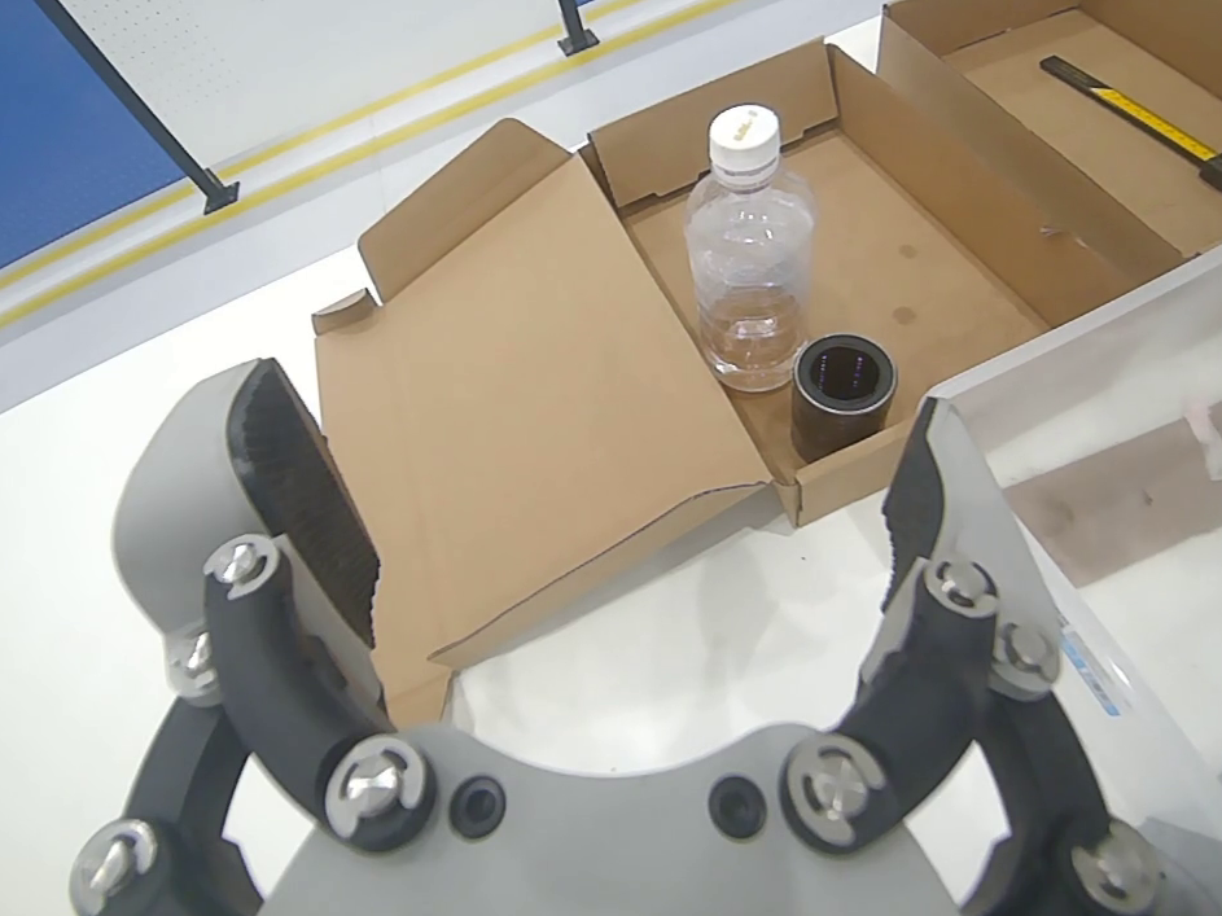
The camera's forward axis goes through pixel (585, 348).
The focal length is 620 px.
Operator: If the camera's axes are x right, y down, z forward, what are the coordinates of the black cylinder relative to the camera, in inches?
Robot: (5.0, 0.2, 13.3)
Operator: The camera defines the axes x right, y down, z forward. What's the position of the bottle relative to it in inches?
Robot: (2.7, -2.9, 11.5)
